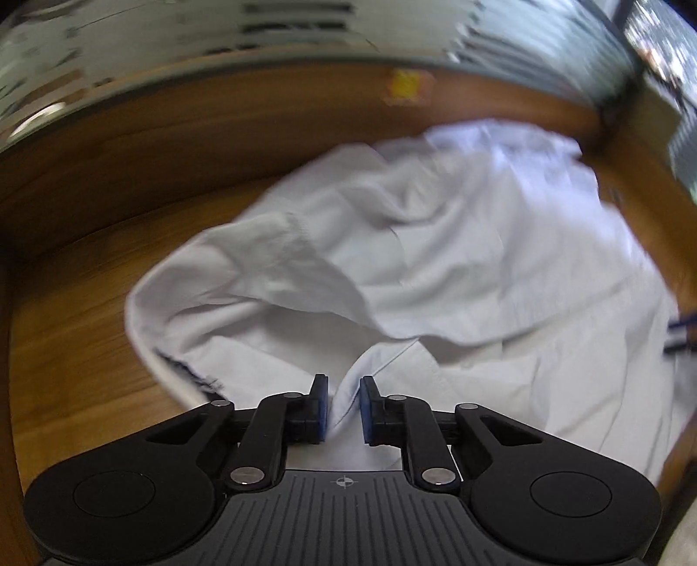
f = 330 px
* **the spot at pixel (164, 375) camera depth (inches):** 7
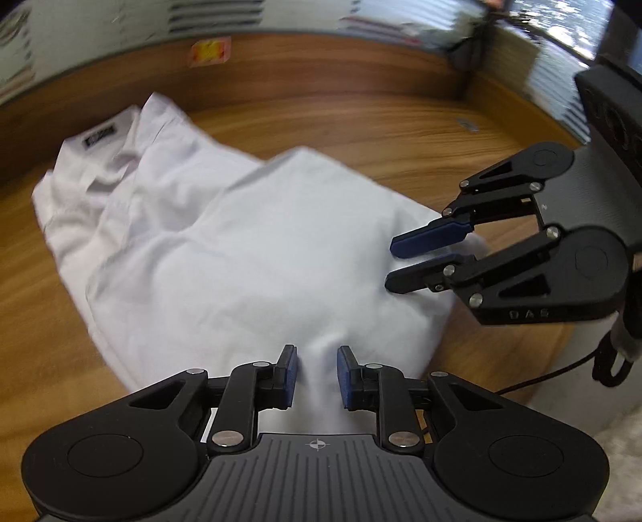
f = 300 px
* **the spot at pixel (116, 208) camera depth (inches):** 9
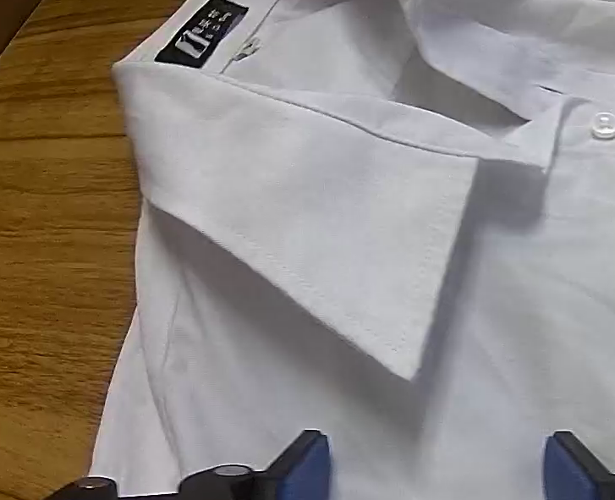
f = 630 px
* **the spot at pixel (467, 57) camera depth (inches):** 8
